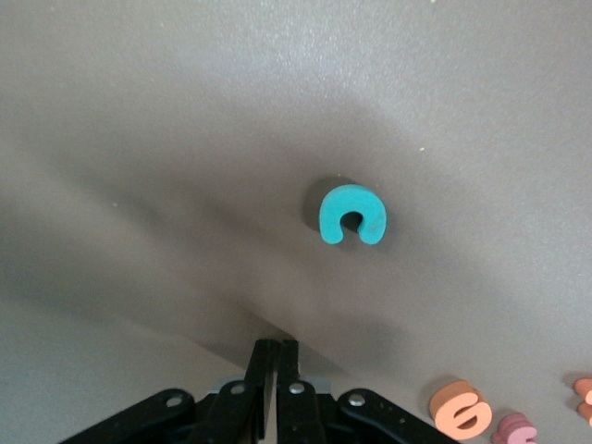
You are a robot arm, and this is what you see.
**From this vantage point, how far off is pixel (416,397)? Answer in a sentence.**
It's about 16.4 cm away.

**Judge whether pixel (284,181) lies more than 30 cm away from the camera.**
No.

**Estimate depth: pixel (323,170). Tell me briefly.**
Roughly 13.2 cm.

